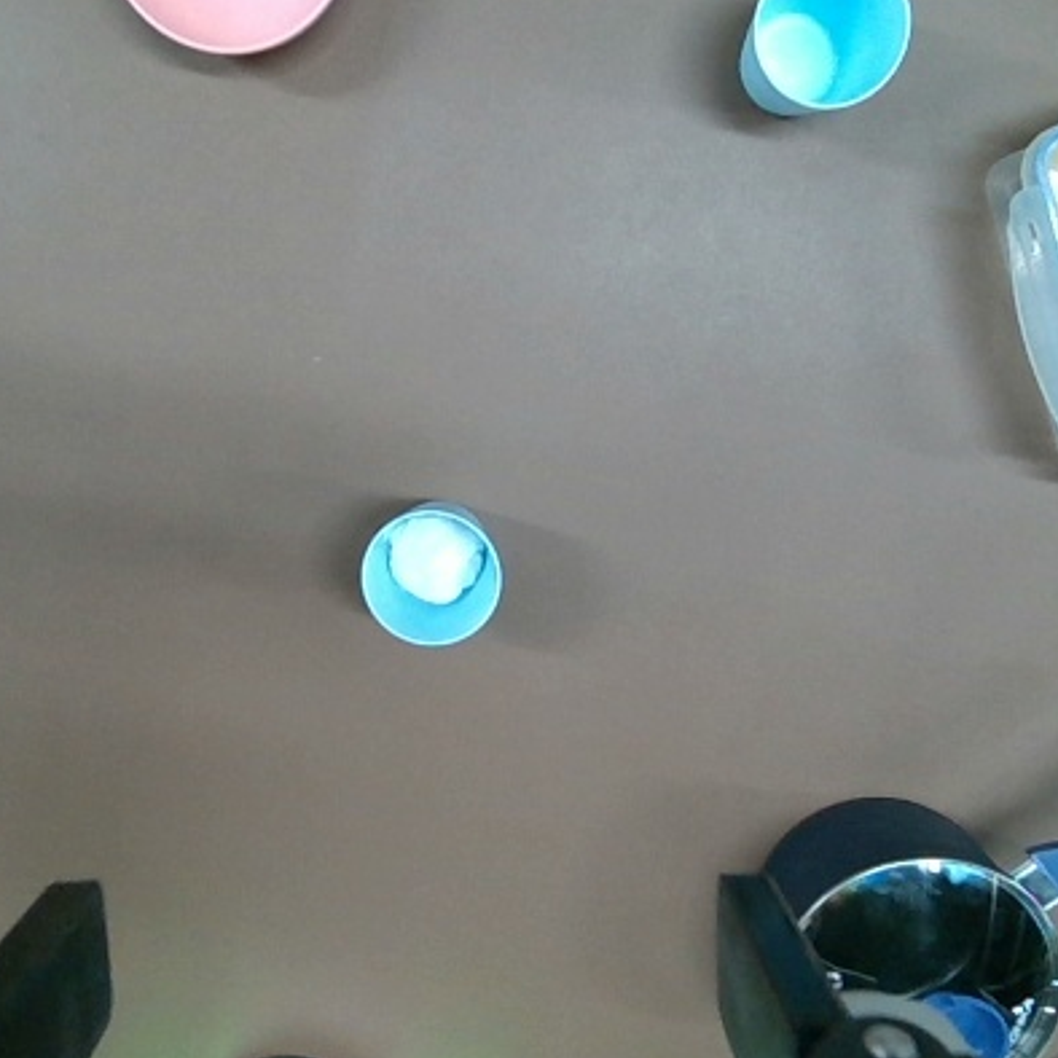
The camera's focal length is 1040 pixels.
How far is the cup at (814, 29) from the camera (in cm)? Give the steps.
Actual span ≈ 8.1 cm
Edges: (756, 8), (899, 60)
Span in the image = √((899 - 756)² + (60 - 8)²) = 152 px
Depth = focal length × actual span / span in the image = 1040 × 8.1 / 152 = 55.4 cm
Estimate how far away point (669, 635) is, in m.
0.653
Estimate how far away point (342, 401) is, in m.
0.630
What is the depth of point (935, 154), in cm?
58.6
